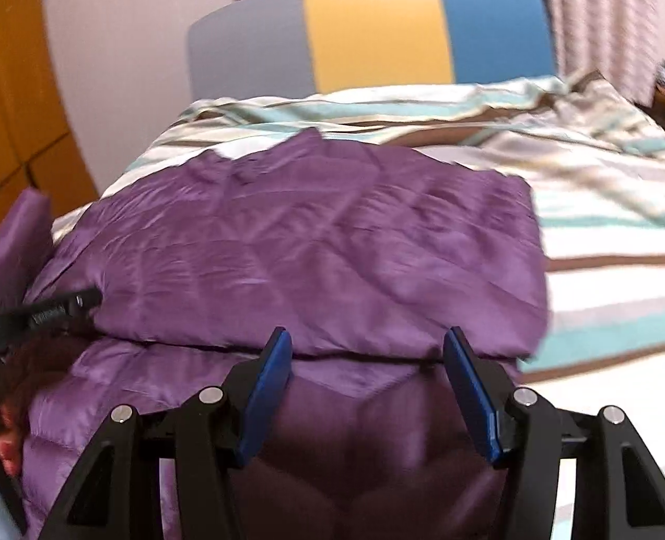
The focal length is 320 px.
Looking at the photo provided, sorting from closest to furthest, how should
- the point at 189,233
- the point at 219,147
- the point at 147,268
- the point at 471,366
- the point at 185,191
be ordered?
the point at 471,366
the point at 147,268
the point at 189,233
the point at 185,191
the point at 219,147

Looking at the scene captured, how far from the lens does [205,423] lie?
2.62 inches

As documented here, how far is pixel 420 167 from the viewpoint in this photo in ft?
0.814

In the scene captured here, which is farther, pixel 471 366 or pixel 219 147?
pixel 219 147

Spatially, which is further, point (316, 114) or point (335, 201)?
point (316, 114)

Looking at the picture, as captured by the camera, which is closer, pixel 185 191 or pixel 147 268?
pixel 147 268

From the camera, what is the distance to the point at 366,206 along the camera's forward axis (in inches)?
8.39

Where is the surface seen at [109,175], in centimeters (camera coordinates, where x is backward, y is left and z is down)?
(-129.7, 114.8, -45.6)

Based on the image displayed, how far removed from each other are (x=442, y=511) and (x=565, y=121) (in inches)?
32.60

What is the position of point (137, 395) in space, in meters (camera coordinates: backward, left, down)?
(-0.132, 0.100, 0.063)

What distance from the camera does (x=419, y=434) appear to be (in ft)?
0.359

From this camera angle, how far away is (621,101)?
18.11 inches

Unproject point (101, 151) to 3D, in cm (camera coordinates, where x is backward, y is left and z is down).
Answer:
(-120.9, 116.4, -55.5)

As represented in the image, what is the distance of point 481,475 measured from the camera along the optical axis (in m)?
0.091

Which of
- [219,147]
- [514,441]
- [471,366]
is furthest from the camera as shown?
[219,147]

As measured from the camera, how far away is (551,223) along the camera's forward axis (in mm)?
200

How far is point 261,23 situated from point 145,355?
2.939 feet

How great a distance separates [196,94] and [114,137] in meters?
0.760

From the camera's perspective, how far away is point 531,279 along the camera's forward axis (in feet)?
0.480

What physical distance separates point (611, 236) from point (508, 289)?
133mm

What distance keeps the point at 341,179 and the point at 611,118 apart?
0.736 meters

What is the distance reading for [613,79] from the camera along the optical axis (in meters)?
0.689

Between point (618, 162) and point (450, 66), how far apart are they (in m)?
0.678
